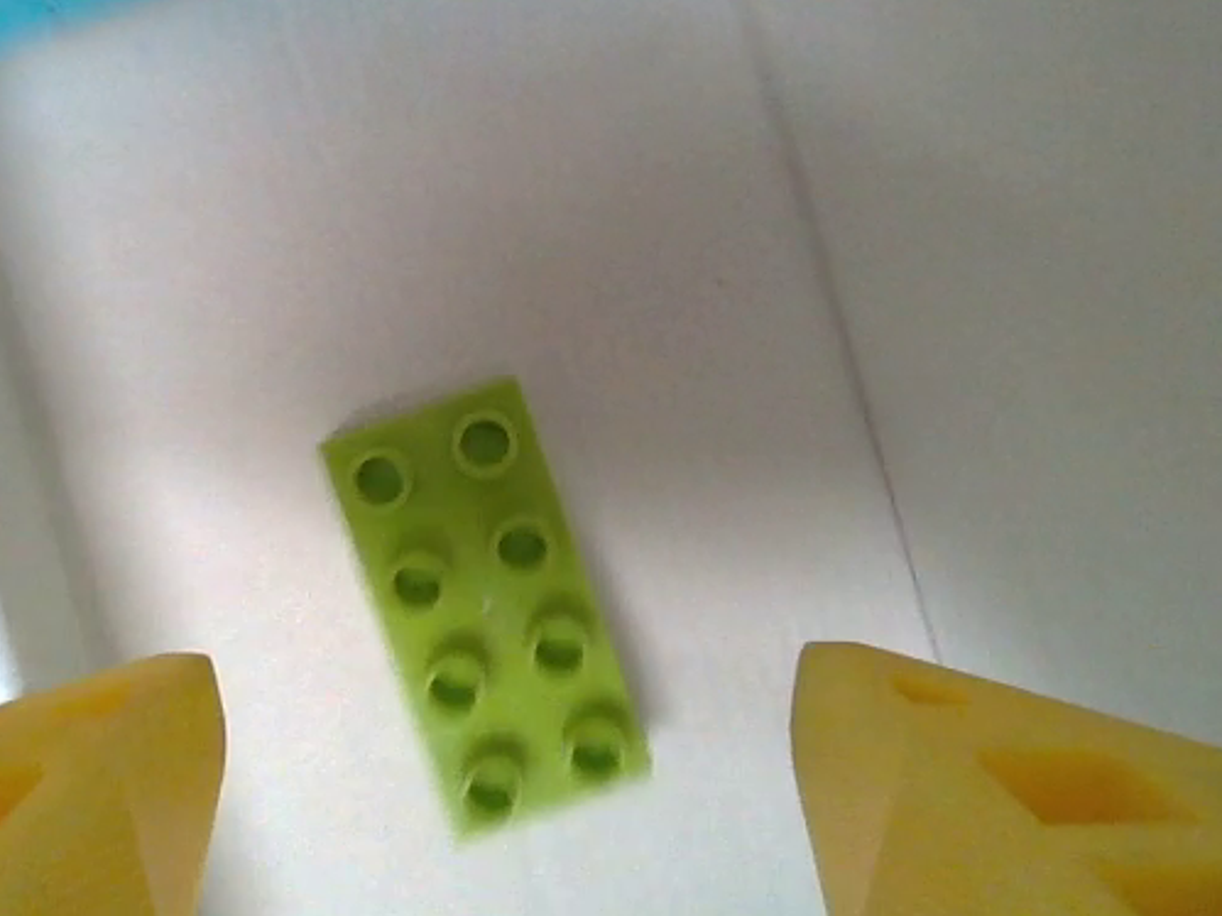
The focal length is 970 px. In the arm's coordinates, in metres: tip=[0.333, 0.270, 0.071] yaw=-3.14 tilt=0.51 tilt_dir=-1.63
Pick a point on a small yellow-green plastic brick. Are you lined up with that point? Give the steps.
Small yellow-green plastic brick: at (486, 603)
Going straight down, the gripper lands at: (489, 595)
Gap right in the picture ≈ -0.001 m
Gap up in the picture ≈ -0.001 m
Picture right, in the arm's axes = (cos(yaw), sin(yaw)) = (cos(-3.14), sin(-3.14)) = (-1.000, -0.002)
Picture up, in the arm's axes = (-sin(yaw), cos(yaw)) = (0.002, -1.000)
Move = gap right × picture right + gap up × picture up = -0.001 × (-1.000, -0.002) + (-0.001) × (0.002, -1.000) = (0.001, 0.001) m
Goal = tip + move = (0.333, 0.270) + (0.001, 0.001) = (0.334, 0.271) m
Length of the move = √(0.001² + 0.001²) = 0.001 m
Lined up (within 0.02 m)? 0.001 < 0.02, so yes
